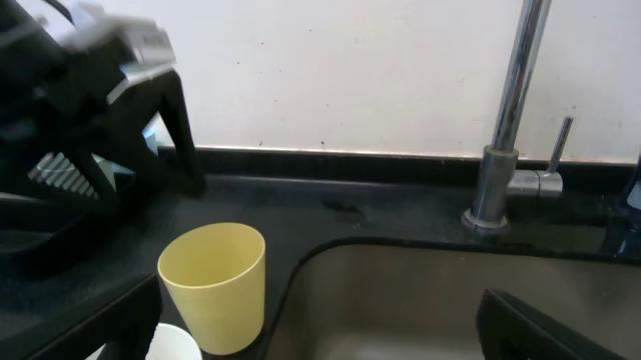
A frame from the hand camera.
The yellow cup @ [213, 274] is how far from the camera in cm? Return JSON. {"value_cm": 27.5}
